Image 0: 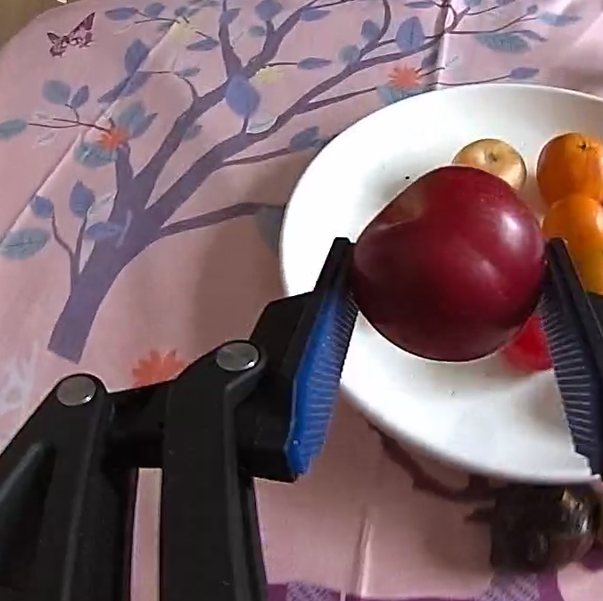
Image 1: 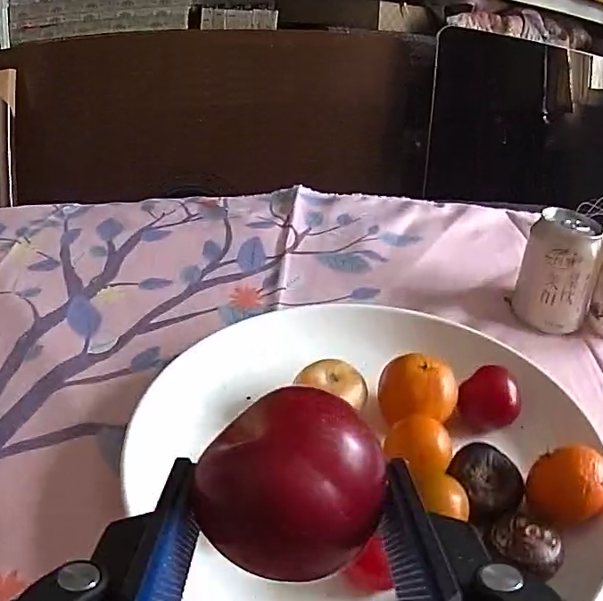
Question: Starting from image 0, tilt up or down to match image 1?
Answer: Up.

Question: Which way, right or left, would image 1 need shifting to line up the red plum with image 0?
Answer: Right.

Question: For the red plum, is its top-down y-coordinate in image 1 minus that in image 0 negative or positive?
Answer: Positive.

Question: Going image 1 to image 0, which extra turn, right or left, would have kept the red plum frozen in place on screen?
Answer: Right.

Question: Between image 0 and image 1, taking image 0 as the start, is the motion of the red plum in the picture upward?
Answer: No.

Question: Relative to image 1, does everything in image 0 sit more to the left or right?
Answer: Right.

